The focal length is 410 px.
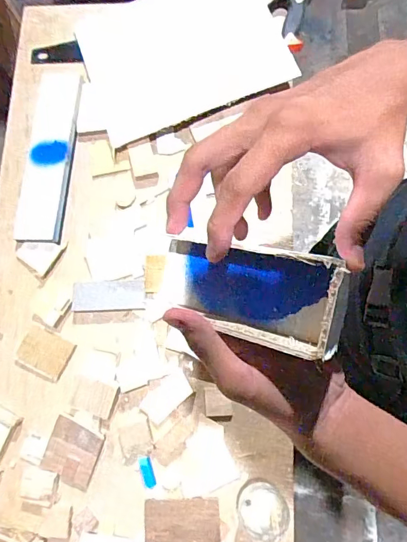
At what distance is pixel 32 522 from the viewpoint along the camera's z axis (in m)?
0.606

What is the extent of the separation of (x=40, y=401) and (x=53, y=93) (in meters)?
0.538

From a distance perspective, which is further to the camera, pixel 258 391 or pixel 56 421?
pixel 56 421

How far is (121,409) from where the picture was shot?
0.643 meters

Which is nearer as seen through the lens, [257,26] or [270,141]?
[270,141]

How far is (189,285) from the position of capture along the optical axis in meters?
0.302

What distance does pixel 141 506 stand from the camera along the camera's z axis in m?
0.613

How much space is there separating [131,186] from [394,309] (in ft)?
1.607

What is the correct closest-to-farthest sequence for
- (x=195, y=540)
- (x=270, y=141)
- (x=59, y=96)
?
(x=270, y=141), (x=195, y=540), (x=59, y=96)

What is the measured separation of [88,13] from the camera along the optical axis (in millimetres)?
766

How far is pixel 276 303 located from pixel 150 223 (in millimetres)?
452

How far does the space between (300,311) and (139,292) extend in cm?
44.4

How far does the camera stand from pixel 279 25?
2.508 ft

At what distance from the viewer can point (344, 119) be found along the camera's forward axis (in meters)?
0.236

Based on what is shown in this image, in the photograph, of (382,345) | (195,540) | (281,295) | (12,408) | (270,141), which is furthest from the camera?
(12,408)

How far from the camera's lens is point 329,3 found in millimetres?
1549

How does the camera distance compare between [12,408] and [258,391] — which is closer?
[258,391]

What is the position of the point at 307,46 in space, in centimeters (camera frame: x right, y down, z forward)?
(37.6, -81.1, 148.4)

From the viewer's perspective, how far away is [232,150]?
0.255m

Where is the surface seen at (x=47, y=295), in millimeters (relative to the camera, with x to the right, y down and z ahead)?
(-259, 40, 678)

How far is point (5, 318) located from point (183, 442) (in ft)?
1.171

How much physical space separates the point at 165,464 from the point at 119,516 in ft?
0.326

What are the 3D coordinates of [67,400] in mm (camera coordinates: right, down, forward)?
(-213, 203, 641)
